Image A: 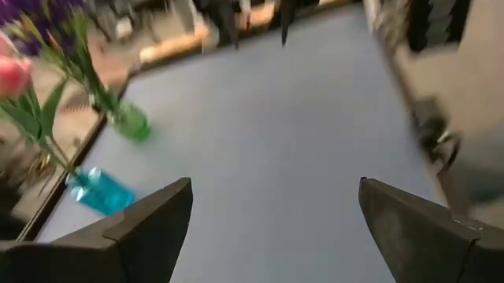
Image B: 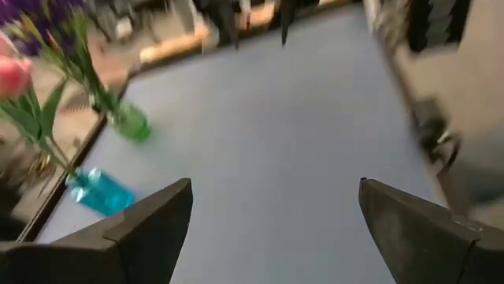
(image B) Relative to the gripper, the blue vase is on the left.
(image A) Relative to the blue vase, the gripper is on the right.
